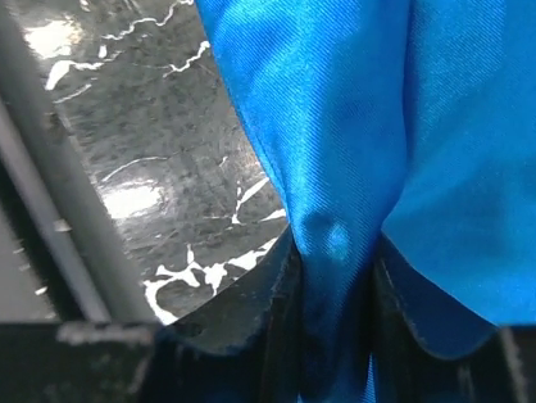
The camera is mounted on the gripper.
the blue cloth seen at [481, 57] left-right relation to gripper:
right
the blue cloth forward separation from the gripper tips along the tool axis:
2 cm
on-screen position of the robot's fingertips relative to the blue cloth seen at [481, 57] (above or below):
below
